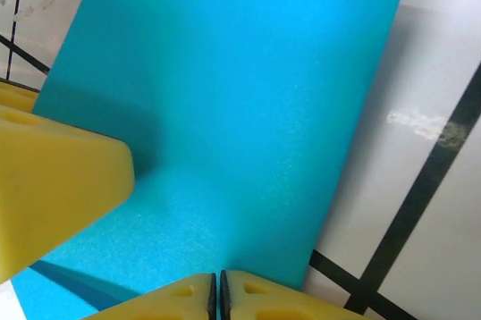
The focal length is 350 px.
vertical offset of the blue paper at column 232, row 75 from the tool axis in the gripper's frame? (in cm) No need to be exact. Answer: You'd move 5 cm up.
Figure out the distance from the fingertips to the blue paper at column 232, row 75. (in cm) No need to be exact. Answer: My estimate: 6 cm.
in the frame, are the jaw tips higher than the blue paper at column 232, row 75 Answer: No.
